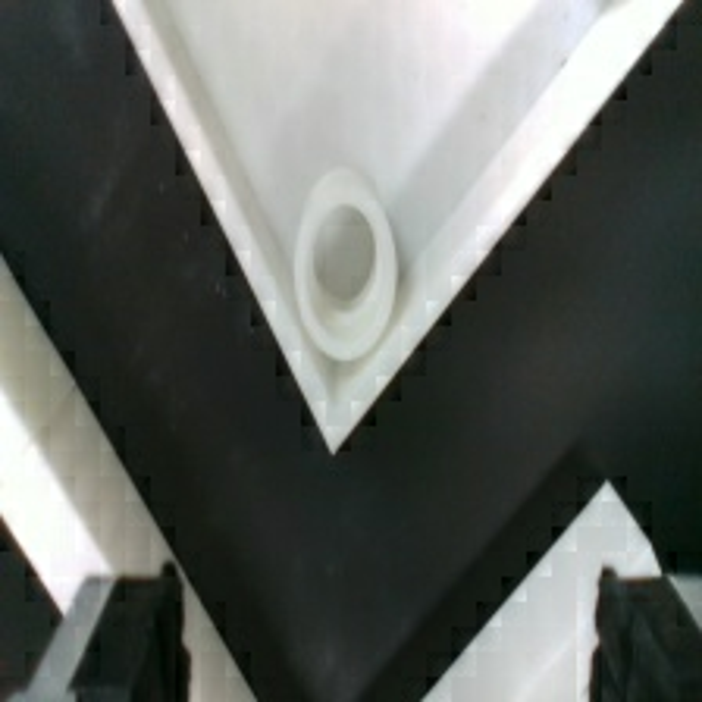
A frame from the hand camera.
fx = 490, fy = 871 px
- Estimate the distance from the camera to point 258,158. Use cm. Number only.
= 17.3
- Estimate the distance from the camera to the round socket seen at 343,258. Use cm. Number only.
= 17.8
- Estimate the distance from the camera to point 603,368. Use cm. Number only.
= 19.4
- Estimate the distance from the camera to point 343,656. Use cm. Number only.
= 21.0
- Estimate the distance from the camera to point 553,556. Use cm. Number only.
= 20.1
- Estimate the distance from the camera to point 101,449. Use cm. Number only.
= 18.3
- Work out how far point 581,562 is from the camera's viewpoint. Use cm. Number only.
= 19.8
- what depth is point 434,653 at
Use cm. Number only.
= 21.1
